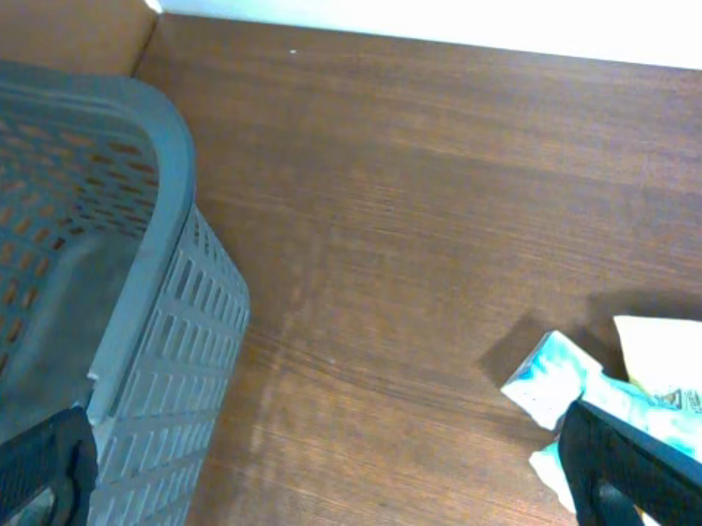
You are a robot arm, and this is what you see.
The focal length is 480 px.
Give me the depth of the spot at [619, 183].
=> 504 millimeters.
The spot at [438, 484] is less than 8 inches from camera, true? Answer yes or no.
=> No.
